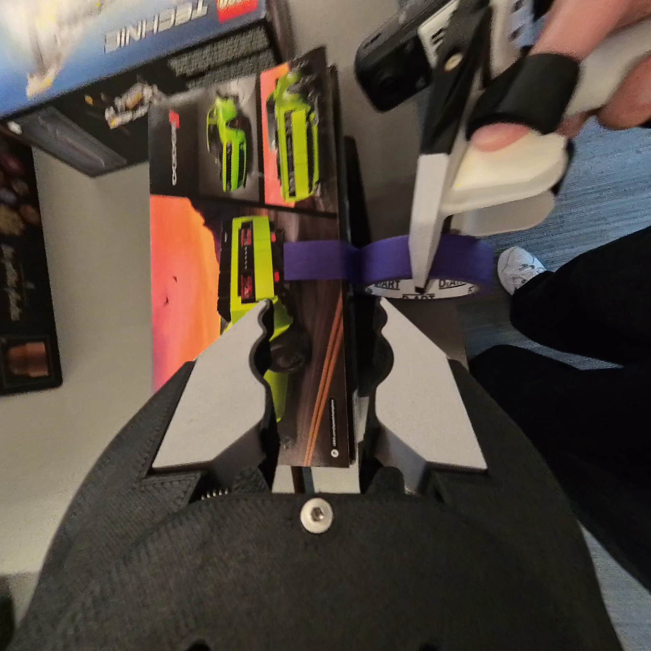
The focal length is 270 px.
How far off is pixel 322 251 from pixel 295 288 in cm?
2.9

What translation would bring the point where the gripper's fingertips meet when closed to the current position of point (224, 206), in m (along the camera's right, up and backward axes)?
(-0.069, 0.068, -0.036)

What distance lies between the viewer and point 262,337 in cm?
10.3

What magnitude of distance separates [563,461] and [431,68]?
0.381 m

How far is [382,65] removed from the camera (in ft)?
0.610

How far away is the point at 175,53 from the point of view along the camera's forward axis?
0.208 meters

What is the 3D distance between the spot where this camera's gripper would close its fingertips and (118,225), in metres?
0.308

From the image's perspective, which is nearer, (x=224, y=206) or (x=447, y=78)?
(x=447, y=78)

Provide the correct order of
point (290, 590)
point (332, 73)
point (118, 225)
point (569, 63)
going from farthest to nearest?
1. point (118, 225)
2. point (332, 73)
3. point (569, 63)
4. point (290, 590)

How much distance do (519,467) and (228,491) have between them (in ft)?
0.225

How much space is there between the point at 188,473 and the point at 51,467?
0.410 m

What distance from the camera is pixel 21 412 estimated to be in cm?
33.0

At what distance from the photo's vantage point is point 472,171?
0.131m

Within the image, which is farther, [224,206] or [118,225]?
[118,225]

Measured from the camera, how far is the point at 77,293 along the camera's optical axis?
1.060 feet

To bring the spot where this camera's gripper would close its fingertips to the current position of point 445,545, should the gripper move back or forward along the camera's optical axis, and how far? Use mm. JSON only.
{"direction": "back", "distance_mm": 106}

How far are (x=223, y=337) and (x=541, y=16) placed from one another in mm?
244

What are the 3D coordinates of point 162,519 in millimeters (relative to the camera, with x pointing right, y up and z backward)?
(-32, -38, -53)

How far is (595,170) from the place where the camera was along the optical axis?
838mm

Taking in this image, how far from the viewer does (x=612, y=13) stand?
0.096 meters

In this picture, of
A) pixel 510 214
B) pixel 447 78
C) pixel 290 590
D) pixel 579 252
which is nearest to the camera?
pixel 290 590

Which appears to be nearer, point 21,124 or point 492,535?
point 492,535

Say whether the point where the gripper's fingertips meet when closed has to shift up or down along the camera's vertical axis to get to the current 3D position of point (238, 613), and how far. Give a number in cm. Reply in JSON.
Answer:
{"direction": "down", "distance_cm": 5.6}

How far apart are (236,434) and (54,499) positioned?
42.1cm

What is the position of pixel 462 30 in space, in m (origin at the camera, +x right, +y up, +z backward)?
(0.059, 0.128, -0.119)

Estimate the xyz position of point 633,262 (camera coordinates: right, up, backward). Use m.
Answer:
(0.371, 0.076, -0.328)

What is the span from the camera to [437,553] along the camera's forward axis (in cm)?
4.5
